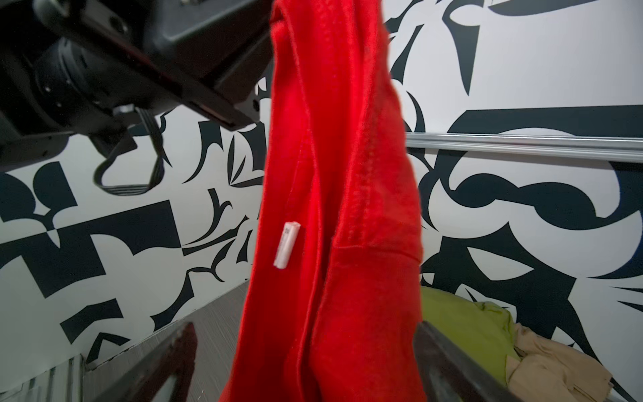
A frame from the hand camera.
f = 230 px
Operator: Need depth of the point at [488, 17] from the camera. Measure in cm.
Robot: 41.8 cm
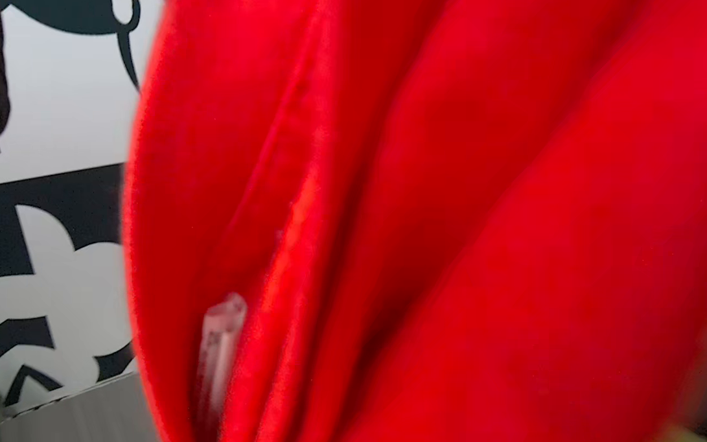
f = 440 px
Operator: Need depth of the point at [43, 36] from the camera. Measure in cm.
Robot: 46.4 cm
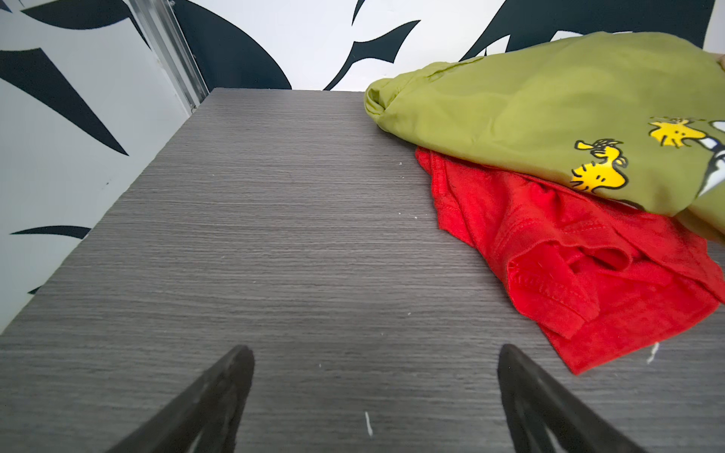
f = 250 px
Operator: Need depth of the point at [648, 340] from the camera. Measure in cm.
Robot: 16.5 cm
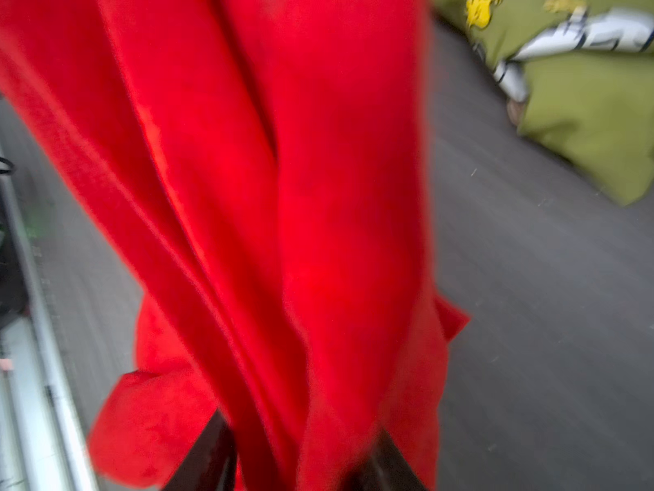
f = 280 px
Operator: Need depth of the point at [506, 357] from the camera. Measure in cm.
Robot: 20.6 cm
